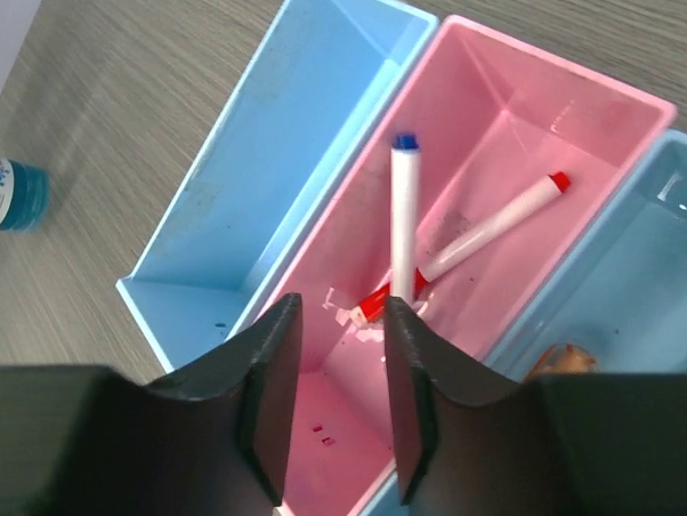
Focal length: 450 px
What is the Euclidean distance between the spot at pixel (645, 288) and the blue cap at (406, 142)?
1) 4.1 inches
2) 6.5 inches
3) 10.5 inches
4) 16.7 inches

1

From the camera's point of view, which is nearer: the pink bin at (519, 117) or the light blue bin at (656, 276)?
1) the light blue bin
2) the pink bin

1

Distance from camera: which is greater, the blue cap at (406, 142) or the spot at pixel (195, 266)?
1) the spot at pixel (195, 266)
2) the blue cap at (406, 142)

1

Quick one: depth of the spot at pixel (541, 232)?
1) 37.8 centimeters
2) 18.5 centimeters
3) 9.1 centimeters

2

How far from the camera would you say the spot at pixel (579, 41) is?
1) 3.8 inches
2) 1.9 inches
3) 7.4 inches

3

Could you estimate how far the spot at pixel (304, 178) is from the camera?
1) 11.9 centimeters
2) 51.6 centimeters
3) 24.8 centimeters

3

